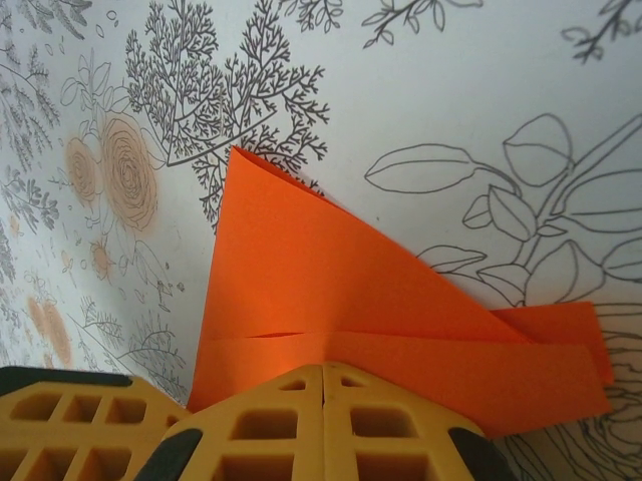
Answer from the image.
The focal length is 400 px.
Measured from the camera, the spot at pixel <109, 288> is 17 cm away.
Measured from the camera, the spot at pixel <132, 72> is 12 cm away.
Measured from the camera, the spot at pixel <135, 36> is 11 cm away.
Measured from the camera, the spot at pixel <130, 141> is 13 cm away.
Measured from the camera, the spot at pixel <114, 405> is 12 cm away.
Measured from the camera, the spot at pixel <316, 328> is 9 cm away.
